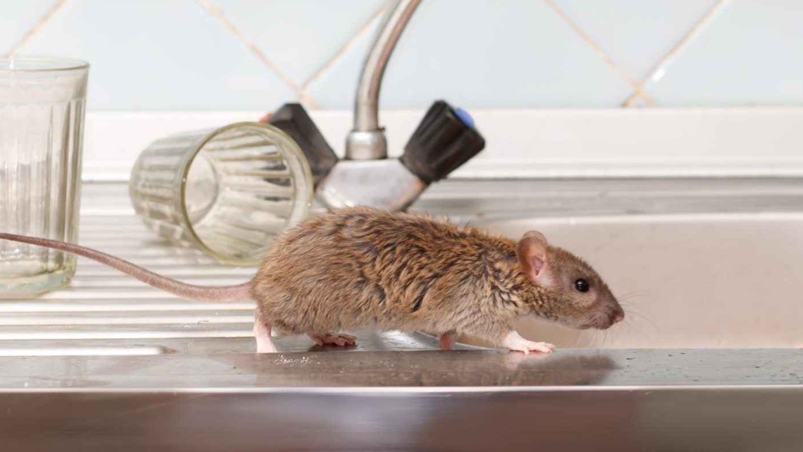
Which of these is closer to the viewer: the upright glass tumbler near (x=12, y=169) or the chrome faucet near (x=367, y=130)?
the upright glass tumbler
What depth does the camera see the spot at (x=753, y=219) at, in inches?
31.0 inches
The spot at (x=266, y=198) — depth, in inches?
30.6 inches
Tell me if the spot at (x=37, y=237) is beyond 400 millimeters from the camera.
yes
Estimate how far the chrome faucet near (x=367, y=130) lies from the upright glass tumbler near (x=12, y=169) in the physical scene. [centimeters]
21.4 centimeters
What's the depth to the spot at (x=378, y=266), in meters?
0.590 meters
